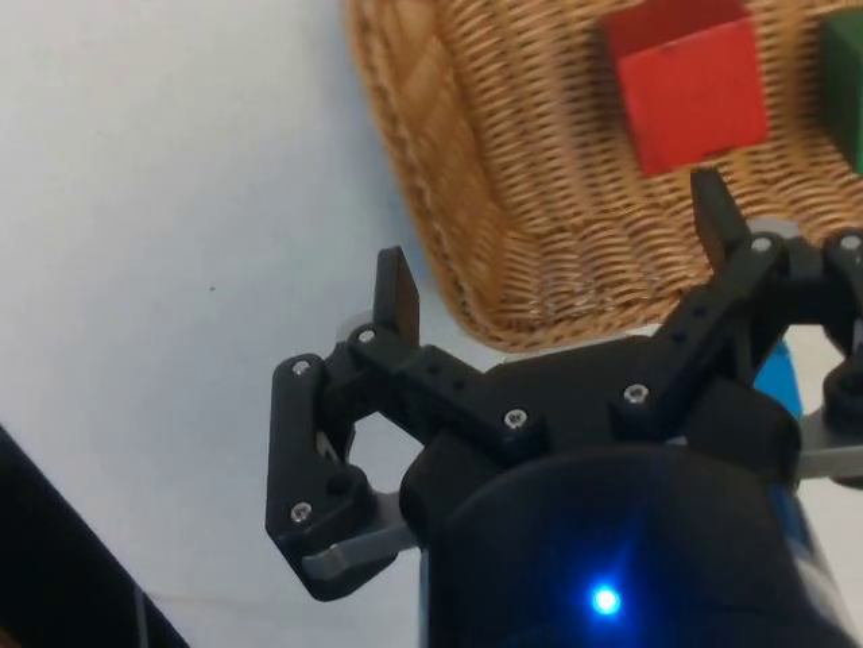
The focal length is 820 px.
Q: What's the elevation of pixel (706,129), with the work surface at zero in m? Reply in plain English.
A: It's 0.066 m up.
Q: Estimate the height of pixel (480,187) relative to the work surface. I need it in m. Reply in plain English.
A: It's 0.021 m up.
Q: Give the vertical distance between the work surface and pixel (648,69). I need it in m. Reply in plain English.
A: It's 0.065 m up.
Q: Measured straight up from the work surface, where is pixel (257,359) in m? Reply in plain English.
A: Its height is 0.000 m.
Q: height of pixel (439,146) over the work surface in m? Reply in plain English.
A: Its height is 0.044 m.
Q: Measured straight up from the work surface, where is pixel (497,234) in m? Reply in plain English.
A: Its height is 0.025 m.
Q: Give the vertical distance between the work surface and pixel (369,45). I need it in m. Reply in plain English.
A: Its height is 0.064 m.
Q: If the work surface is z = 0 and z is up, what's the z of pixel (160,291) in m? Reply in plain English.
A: It's 0.000 m up.
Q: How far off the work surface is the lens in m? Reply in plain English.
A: The camera is at 0.363 m.
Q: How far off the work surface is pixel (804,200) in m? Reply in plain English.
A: Its height is 0.021 m.
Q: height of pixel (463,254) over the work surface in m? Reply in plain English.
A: Its height is 0.055 m.
